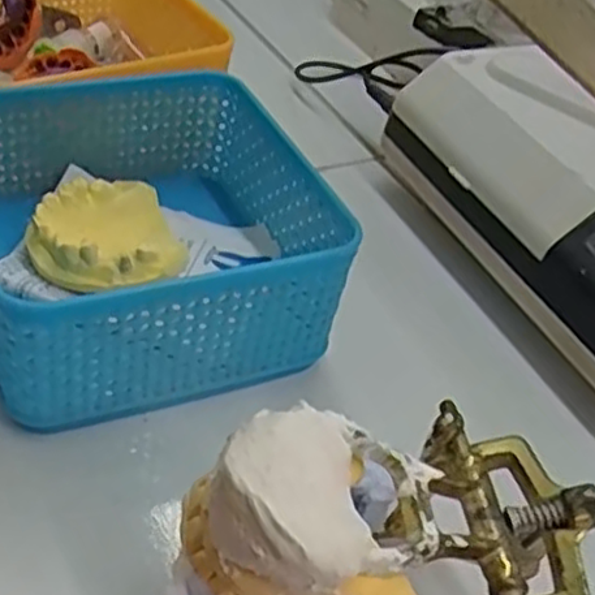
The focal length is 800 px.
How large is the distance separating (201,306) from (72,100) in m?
0.127

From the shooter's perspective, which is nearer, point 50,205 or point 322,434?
point 322,434

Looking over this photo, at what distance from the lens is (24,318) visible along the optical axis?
0.233 meters

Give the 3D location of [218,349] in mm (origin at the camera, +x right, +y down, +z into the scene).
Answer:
(-29, 19, 285)

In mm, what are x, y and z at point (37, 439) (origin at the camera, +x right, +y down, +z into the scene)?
(-92, 50, 274)

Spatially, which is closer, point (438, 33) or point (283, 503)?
point (283, 503)

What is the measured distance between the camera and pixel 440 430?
0.242 meters

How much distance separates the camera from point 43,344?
244 millimetres

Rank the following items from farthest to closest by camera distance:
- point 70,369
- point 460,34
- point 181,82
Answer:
1. point 460,34
2. point 181,82
3. point 70,369

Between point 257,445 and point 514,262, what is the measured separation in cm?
18.4

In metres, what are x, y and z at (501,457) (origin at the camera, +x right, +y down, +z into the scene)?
(0.058, 0.046, 0.241)

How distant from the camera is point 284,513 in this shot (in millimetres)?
183

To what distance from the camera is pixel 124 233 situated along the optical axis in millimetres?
345

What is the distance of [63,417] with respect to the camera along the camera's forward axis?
271 mm

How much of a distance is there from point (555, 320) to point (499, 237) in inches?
1.64

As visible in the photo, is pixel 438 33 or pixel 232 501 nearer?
pixel 232 501

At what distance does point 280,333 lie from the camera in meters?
0.296

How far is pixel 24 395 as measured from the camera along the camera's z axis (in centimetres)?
26.1

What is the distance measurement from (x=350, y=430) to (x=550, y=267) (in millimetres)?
148

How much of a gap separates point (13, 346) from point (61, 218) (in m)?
0.090

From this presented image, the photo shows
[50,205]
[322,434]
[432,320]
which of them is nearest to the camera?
[322,434]

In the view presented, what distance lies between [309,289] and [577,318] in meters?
0.106

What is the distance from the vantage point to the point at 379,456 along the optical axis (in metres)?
0.219
